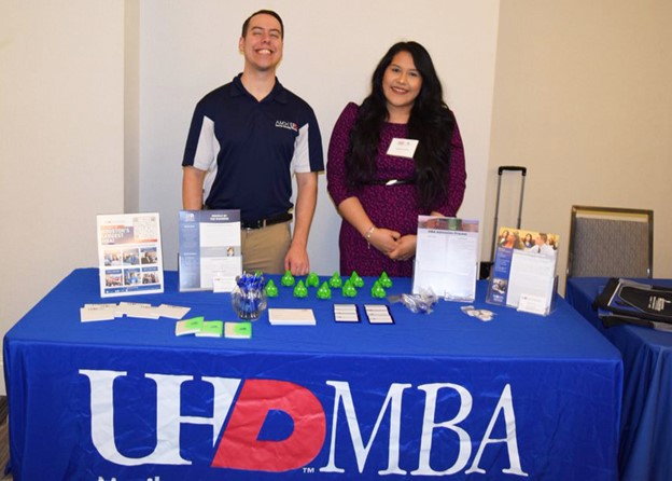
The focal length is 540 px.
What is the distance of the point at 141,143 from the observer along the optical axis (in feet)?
9.51

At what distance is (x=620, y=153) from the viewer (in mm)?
3723

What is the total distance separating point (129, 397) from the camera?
144cm

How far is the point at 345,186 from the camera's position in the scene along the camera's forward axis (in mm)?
2334

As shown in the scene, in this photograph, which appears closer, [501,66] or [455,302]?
[455,302]

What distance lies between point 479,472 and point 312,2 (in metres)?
2.38

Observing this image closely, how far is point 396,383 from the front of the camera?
1.44 metres

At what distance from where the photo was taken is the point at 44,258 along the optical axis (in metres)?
2.59

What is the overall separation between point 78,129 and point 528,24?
9.22 ft

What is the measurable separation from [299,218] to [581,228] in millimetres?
1448

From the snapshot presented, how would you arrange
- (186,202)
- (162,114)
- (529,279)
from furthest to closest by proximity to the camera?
1. (162,114)
2. (186,202)
3. (529,279)

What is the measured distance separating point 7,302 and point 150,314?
1.46 metres

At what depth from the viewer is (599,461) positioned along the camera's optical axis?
1485 millimetres

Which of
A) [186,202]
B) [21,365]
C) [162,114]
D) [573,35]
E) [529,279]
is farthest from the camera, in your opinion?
[573,35]

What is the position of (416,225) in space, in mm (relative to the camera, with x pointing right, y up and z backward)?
(349, 63, -2334)

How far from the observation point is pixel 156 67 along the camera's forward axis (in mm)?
2822

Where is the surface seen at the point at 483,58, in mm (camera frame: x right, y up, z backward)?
(788, 973, -2879)

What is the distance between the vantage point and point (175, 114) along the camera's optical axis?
9.45 ft

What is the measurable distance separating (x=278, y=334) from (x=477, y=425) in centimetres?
60

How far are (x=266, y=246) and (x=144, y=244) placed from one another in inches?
26.3

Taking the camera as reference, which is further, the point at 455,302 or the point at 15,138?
the point at 15,138

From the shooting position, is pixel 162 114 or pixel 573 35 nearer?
pixel 162 114

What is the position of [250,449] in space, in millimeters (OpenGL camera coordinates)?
(-231, -563, -1449)
